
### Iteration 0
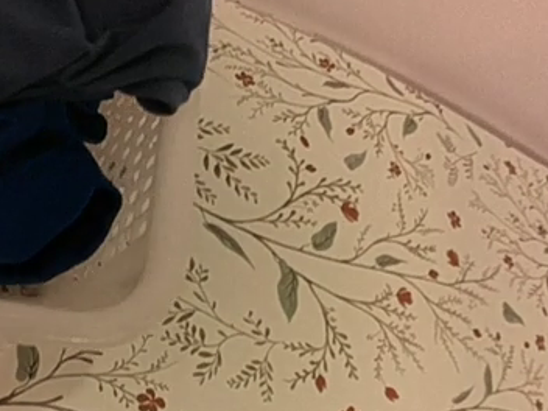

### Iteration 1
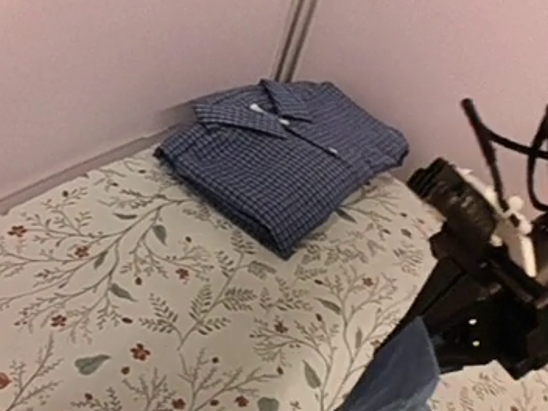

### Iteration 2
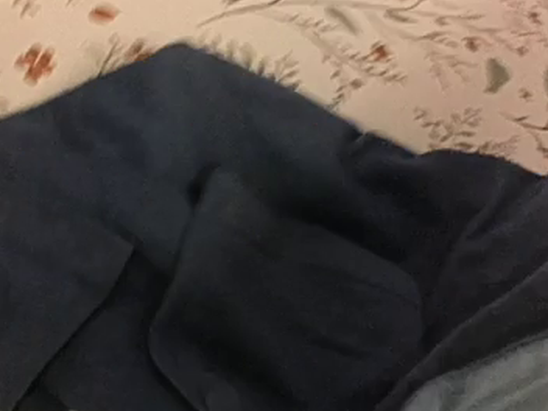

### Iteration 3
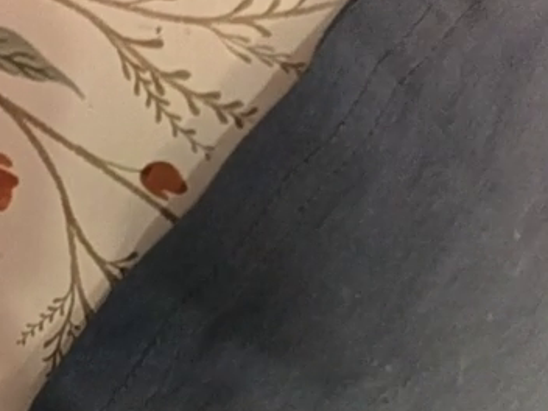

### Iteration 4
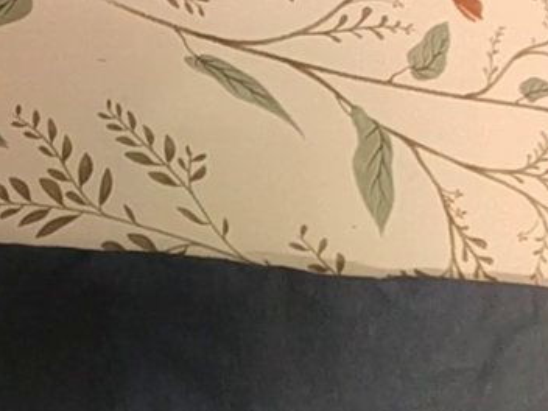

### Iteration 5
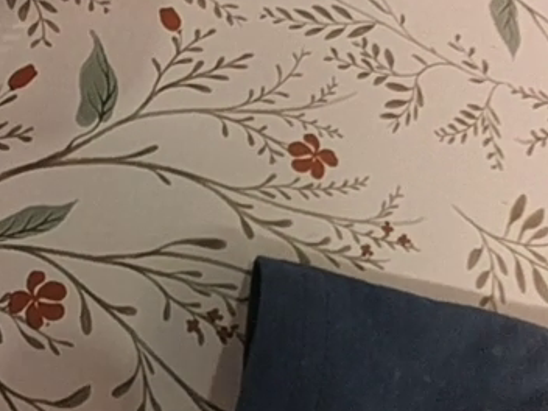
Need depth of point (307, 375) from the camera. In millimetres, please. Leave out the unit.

141

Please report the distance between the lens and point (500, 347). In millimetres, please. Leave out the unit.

157

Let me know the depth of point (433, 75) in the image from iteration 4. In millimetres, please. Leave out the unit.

182

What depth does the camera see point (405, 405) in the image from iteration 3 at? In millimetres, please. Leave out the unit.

128

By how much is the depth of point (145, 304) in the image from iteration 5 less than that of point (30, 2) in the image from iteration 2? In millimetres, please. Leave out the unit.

71

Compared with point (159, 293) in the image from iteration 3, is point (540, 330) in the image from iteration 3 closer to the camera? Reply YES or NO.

NO

